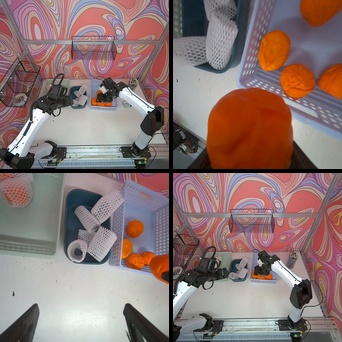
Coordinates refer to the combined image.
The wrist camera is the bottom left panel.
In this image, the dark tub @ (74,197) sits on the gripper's left.
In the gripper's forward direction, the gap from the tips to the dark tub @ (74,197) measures 33.9 cm.
